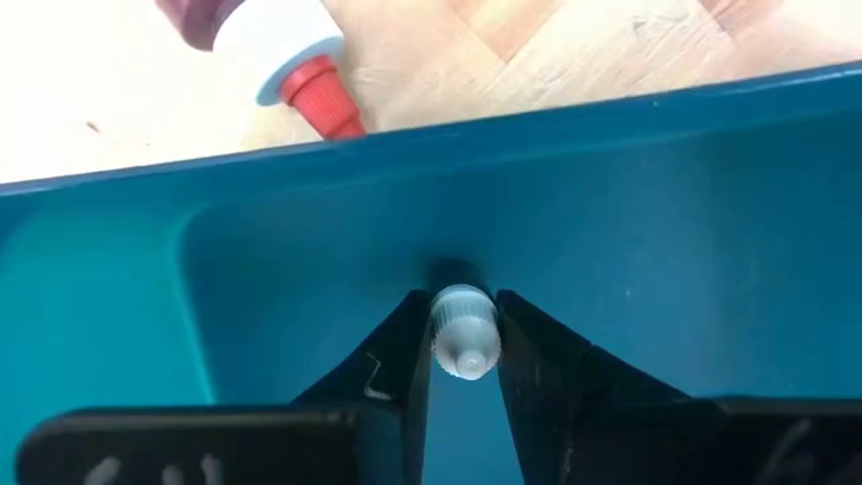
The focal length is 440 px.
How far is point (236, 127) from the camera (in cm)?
12.3
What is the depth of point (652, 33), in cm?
12.0
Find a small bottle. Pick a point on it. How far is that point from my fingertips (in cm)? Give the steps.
Where the fingertips would meet: pixel (471, 316), depth ≈ 10.9 cm
Small bottle: pixel (465, 334), depth ≈ 9.2 cm
Forward = object depth − fingertip depth = 9.2 − 10.9 = -1.7 cm
Right of the fingertips ≈ -0.3 cm
Down from the fingertips ≈ 0.1 cm
Straight-line distance = √(forward² + right² + down²) = √((-1.7)² + (-0.3)² + 0.1²) = 1.7 cm
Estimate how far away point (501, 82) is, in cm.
12.2
